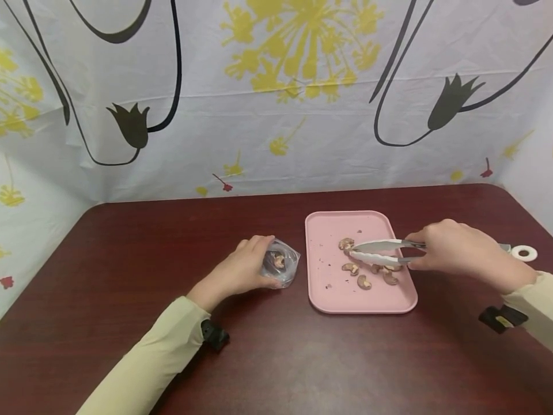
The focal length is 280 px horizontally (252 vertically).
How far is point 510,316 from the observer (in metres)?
0.294

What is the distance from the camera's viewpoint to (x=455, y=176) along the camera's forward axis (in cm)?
63.0

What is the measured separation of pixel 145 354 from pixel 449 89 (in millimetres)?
643

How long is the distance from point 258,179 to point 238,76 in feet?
0.817

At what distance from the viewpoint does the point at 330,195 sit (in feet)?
2.223

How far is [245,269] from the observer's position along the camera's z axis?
1.367 feet

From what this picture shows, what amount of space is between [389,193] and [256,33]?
471 millimetres

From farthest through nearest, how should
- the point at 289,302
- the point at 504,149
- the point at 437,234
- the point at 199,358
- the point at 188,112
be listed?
1. the point at 504,149
2. the point at 188,112
3. the point at 289,302
4. the point at 199,358
5. the point at 437,234

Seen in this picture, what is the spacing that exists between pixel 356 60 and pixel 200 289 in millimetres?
464

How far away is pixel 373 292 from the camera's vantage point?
45.2cm

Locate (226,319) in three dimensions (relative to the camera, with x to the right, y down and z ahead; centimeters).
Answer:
(-8.1, 20.1, 44.5)

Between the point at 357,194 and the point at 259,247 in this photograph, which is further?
the point at 357,194

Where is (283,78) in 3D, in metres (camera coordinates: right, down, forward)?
(0.012, -0.242, 0.467)

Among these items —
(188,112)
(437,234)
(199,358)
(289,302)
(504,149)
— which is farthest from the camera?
(504,149)

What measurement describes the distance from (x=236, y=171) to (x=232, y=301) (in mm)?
305

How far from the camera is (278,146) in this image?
1.886 feet

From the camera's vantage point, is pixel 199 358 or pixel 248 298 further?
pixel 248 298

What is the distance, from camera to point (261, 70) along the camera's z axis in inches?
17.87

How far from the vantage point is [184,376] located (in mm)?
387

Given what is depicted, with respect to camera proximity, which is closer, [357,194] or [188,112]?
[188,112]

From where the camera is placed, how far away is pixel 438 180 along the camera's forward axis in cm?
63.6

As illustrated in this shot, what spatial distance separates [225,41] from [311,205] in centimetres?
39.4

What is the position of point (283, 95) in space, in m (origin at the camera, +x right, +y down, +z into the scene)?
(0.013, -0.221, 0.490)
